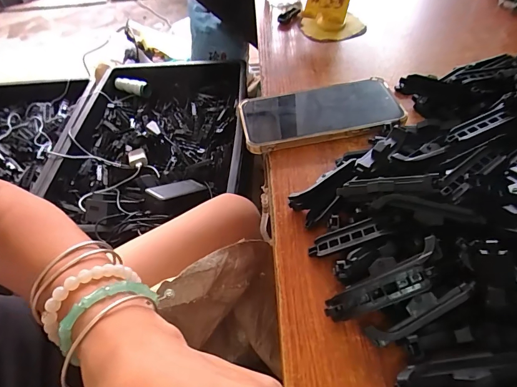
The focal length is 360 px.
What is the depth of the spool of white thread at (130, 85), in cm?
105.3
